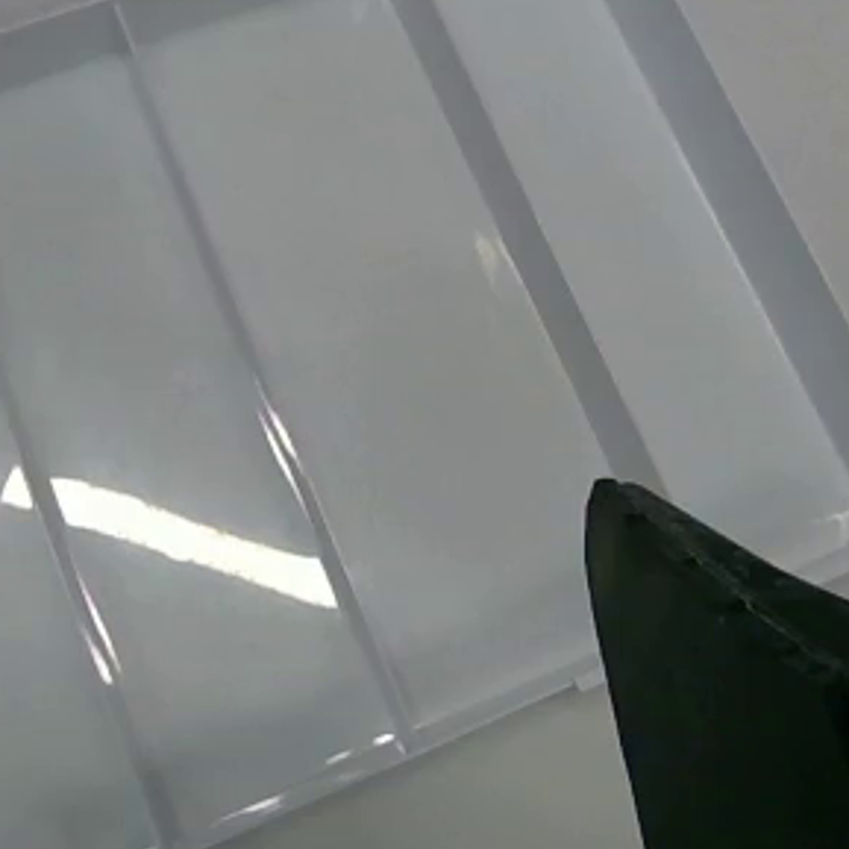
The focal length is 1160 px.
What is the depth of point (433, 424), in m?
0.39
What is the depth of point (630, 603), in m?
0.13
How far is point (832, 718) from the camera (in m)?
0.08
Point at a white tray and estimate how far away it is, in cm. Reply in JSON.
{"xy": [277, 271], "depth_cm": 40.4}
